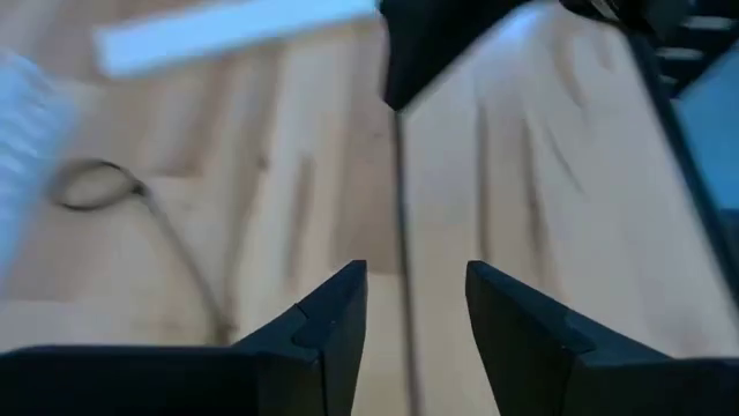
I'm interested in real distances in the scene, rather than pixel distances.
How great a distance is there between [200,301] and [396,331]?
0.11 metres

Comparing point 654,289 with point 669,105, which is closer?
point 654,289

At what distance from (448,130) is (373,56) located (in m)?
0.09

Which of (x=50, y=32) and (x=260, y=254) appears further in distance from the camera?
(x=50, y=32)

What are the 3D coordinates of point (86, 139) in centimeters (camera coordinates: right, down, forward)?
(-19.9, -5.0, 25.6)

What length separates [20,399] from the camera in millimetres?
36

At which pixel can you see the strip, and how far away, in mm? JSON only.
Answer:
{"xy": [400, 220], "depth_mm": 236}

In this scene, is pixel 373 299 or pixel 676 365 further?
pixel 373 299

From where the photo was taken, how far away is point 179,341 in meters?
0.20

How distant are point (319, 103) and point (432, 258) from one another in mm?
143

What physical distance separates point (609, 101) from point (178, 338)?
34.0 centimetres

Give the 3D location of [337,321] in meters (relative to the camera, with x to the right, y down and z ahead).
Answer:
(-0.007, 0.020, 0.070)

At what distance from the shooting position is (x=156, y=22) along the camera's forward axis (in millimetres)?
302

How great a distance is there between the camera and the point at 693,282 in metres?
0.22

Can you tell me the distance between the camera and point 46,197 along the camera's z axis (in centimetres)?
23.5

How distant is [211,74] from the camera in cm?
28.8

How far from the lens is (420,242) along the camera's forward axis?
0.23 metres

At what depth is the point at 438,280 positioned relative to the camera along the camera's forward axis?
0.718 feet
